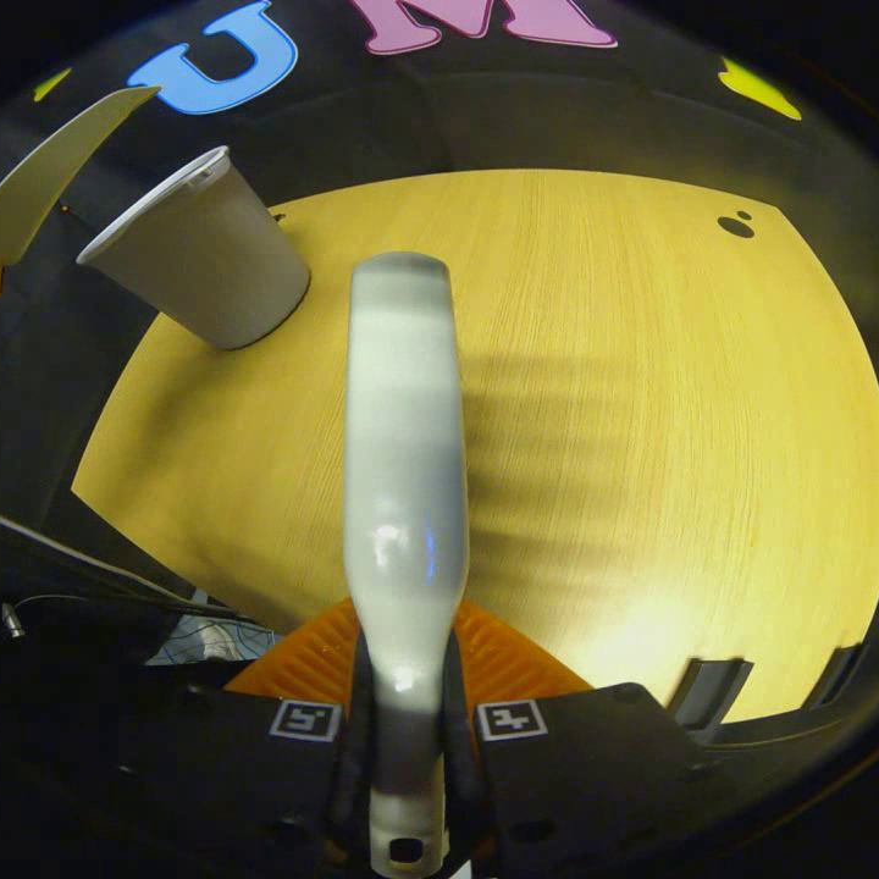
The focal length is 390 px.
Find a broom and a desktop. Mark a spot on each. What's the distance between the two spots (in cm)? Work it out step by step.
Broom: pixel (404, 464), depth ≈ 10.7 cm
Desktop: pixel (647, 403), depth ≈ 26.3 cm
Difference in the image plane ≈ 20.5 cm
Depth difference = 26.3 - 10.7 = 15.6 cm
Total distance = sqrt(difference in the image plane^2 + depth difference^2) = sqrt(20.5^2 + 15.6^2) = 25.8 cm
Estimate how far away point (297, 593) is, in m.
0.32
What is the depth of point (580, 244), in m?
0.34
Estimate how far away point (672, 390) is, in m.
0.26
